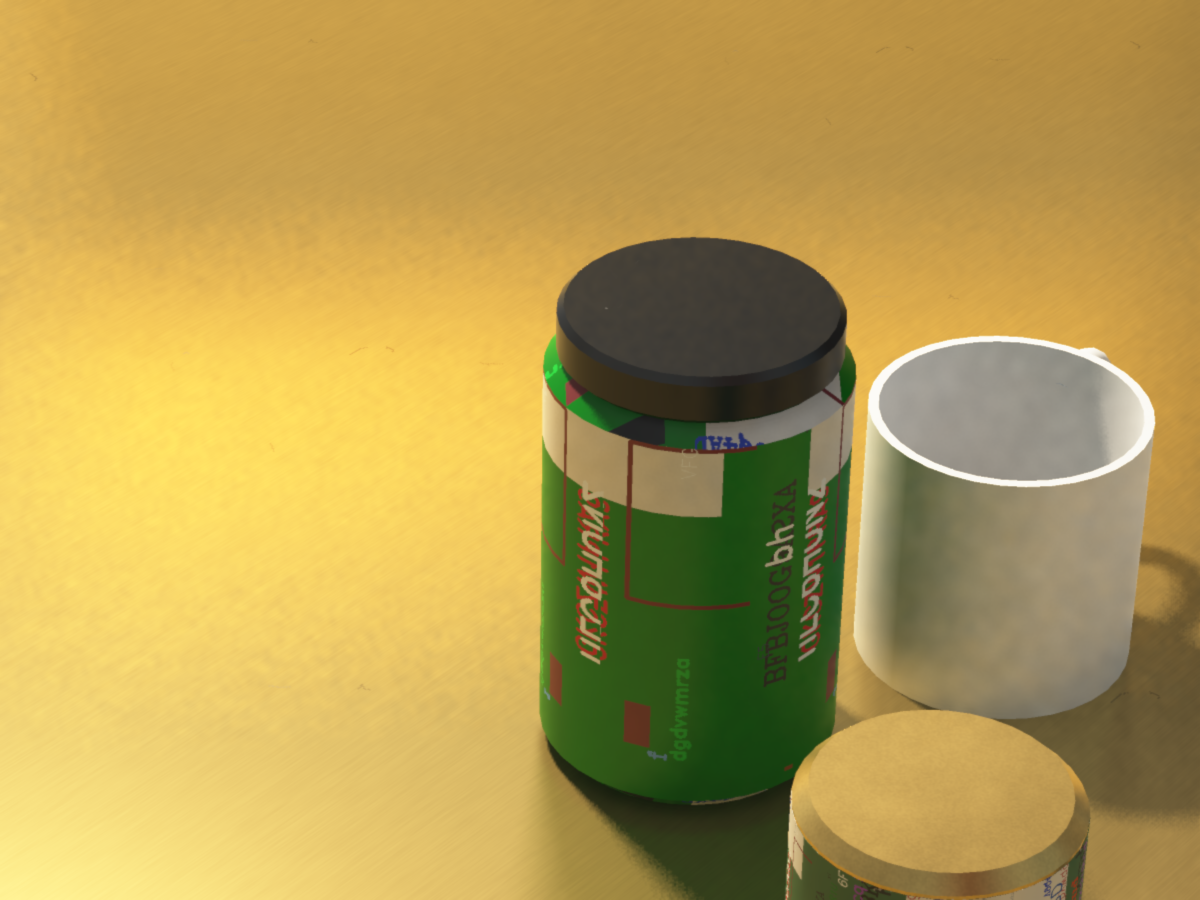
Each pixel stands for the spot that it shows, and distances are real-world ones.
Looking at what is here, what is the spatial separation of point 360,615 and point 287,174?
0.965 feet

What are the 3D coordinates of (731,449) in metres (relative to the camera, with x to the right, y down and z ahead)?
(0.036, 0.000, 1.028)

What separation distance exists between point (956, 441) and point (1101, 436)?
0.047 metres

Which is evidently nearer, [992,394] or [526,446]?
[992,394]

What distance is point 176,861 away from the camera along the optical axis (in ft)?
3.525

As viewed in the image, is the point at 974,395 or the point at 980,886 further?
the point at 974,395

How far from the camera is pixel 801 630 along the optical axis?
1.075 m

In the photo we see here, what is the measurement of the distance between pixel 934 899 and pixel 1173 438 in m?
0.408

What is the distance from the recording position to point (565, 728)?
110.2 cm

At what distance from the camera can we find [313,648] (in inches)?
45.83

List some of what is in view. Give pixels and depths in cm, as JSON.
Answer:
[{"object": "mug", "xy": [995, 551], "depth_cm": 110.7}]

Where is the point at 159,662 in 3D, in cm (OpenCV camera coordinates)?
(-13.6, 6.5, 115.6)

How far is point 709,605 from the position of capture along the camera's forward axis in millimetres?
1056

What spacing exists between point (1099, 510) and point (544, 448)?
0.168 metres

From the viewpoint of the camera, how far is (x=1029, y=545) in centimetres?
110.5

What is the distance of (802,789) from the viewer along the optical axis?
0.930 m

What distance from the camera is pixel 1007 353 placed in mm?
1166

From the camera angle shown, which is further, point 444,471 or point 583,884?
point 444,471
